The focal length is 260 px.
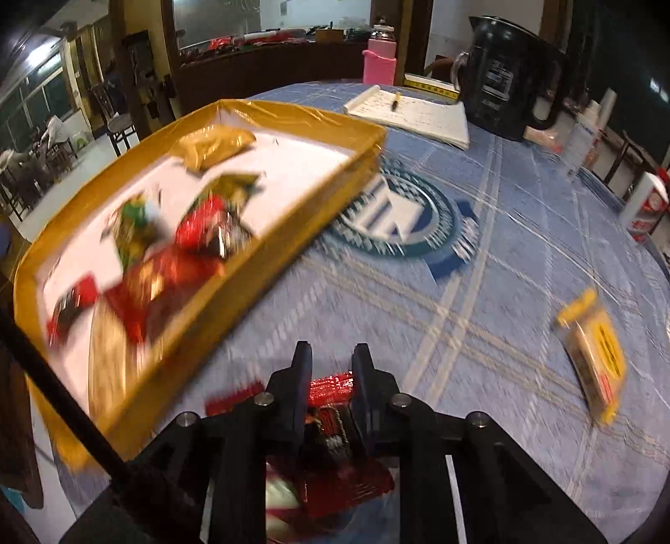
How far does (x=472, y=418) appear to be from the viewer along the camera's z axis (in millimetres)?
64

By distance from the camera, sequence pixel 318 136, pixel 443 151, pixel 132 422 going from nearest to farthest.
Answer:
1. pixel 132 422
2. pixel 318 136
3. pixel 443 151

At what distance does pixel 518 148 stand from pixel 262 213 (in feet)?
1.489

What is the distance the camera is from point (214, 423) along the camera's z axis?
0.067 metres

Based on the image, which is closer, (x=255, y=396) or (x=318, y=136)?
(x=255, y=396)

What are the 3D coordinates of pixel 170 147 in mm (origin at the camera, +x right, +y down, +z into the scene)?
(-192, -150, 235)

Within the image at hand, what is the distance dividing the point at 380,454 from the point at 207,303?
0.284ft

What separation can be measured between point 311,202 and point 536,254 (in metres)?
0.200

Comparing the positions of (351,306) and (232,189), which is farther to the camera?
(232,189)

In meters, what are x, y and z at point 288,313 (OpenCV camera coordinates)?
(-0.026, 0.023, 0.140)

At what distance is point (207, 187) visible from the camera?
0.537 ft

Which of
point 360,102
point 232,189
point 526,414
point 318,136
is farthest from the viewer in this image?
point 360,102

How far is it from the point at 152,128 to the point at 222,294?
4.566 feet

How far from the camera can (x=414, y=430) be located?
0.062 m

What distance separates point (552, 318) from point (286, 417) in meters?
0.197

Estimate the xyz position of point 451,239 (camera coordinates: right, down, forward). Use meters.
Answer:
(0.088, -0.025, 0.182)

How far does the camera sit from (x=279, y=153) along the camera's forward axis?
0.779 ft

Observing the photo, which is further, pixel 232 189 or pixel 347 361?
pixel 232 189

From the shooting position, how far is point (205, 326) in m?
0.103

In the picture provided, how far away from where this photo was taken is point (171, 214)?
0.604 ft

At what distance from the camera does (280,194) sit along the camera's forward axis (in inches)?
7.81

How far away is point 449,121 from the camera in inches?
12.68

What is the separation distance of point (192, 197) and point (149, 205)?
5.3 centimetres
